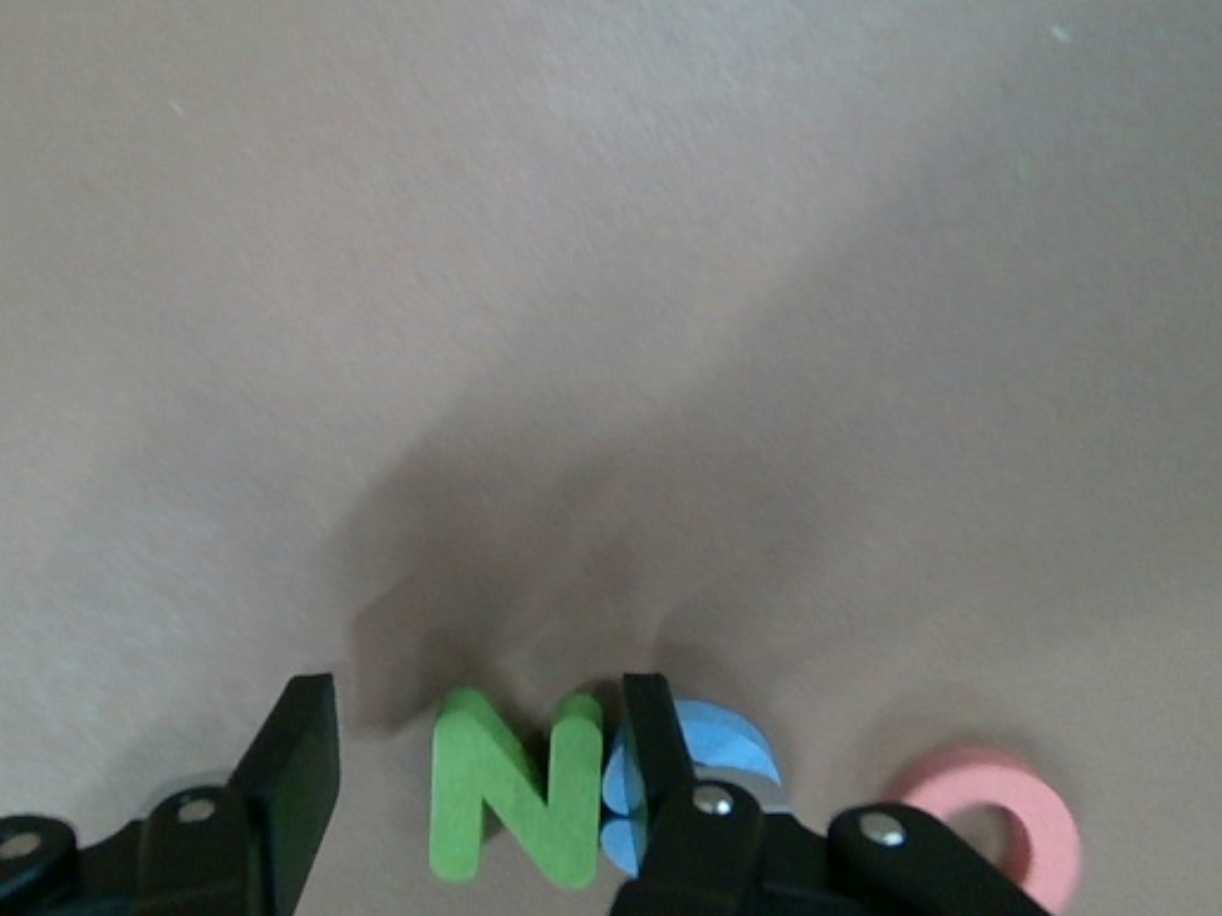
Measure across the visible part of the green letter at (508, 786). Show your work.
Physical size ≈ 2.9 cm
Edges: (432, 782), (600, 792)
Size in the image = √((600 - 432)² + (792 - 782)²) = 168 px
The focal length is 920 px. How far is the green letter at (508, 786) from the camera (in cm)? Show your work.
Distance from the camera = focal length · physical size / size in the image = 920 · 2.9 / 168 = 15.9 cm
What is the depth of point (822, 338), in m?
0.157
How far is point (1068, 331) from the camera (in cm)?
15.5
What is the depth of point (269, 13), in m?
0.155
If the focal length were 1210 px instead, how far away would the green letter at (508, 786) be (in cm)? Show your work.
Distance from the camera = focal length · physical size / size in the image = 1210 · 2.9 / 168 = 20.9 cm
